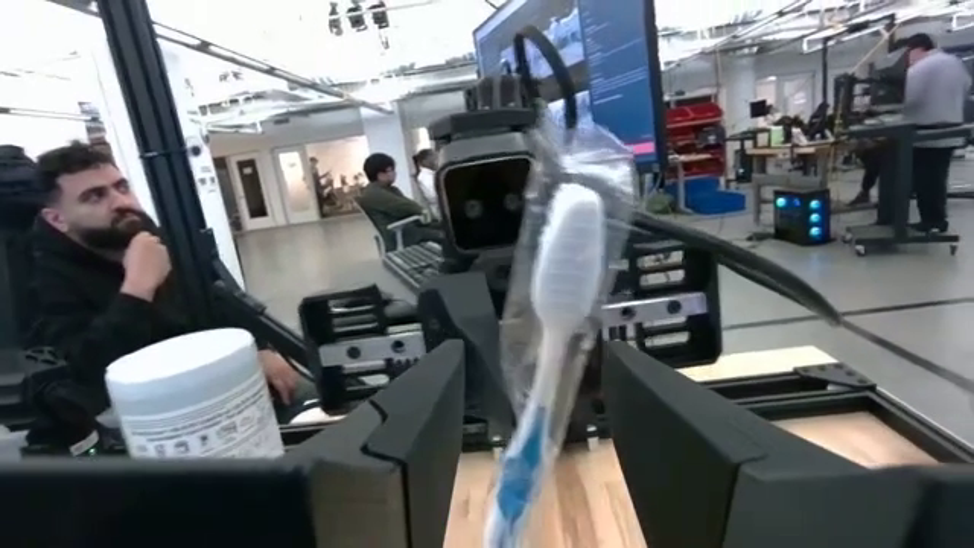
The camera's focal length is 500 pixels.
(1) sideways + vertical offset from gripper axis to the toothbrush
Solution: 0.006 metres right, 0.023 metres up.
